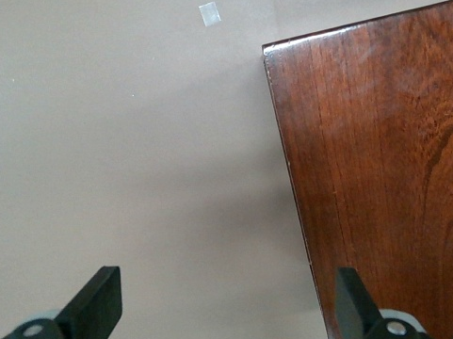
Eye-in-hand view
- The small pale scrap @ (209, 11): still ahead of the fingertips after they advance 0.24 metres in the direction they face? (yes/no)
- yes
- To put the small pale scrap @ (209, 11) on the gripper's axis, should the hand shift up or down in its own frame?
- You'd move up.
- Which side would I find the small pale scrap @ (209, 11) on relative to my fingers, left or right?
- From what I can see, left.
